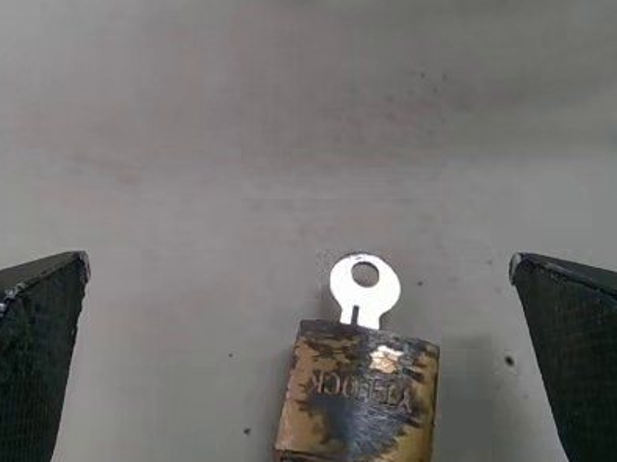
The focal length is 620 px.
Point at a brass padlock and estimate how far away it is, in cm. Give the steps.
Pixel: (357, 415)
Edges: (281, 421), (431, 435)
Size in the image = sqrt((431 - 281)^2 + (435 - 421)^2) = 151 px
Physical size ≈ 2.3 cm
Distance = focal length * physical size / size in the image = 620 * 2.3 / 151 = 9.4 cm
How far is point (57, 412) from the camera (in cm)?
8.6
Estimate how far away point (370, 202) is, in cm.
12.8
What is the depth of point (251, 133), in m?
0.139
